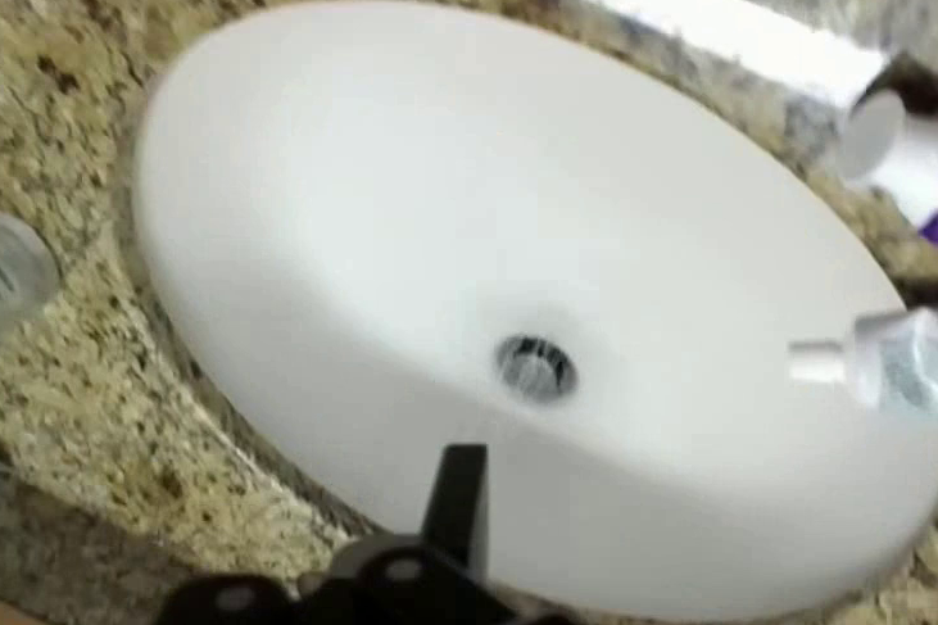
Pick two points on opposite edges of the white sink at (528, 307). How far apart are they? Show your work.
Actual size ~ 40.2 cm
Opposite edges: (141, 118), (937, 508)
Apparent size = sqrt((937 - 141)**2 + (508 - 118)**2) = 886 px
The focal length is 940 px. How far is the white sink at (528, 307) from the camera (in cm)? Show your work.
Distance from the camera = focal length * actual size / apparent size = 940 * 40.2 / 886 = 42.7 cm
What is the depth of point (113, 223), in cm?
48.1
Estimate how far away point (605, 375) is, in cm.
44.5
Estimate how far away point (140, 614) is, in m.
0.63
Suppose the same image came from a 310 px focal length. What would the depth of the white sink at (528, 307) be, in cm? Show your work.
Distance from the camera = focal length * actual size / apparent size = 310 * 40.2 / 886 = 14.1 cm
